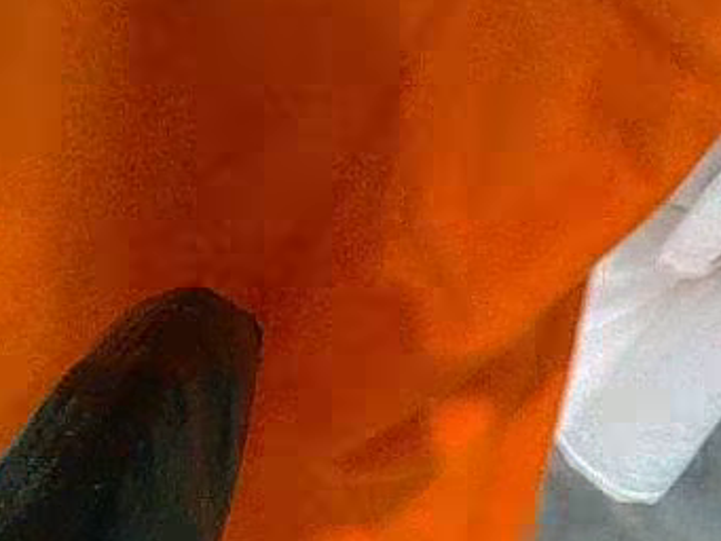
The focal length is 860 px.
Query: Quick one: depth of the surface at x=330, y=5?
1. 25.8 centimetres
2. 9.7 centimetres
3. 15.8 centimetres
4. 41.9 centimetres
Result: 2
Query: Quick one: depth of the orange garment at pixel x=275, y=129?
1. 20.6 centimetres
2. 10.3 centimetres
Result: 2
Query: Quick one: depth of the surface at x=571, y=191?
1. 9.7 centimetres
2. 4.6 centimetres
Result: 1
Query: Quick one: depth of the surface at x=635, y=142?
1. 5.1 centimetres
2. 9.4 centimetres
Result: 2
